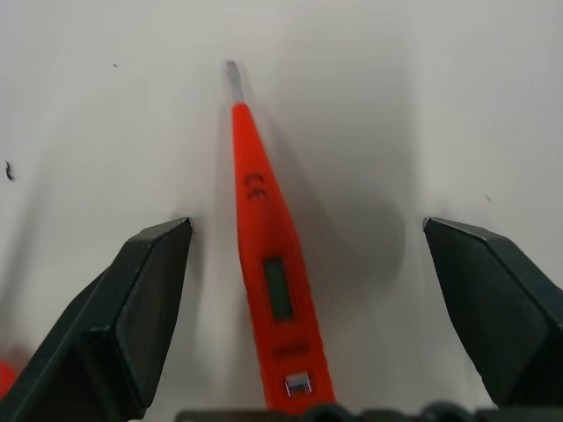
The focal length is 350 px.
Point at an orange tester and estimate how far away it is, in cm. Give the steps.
Pixel: (268, 281)
Opposite edges: (239, 243), (294, 230)
Apparent span = sqrt((294 - 239)^2 + (243 - 230)^2) = 57 px
True span: about 1.6 cm
Depth = focal length * true span / apparent span = 350 * 1.6 / 57 = 9.8 cm
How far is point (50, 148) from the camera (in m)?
0.11
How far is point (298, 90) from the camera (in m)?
0.11
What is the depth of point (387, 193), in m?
0.11
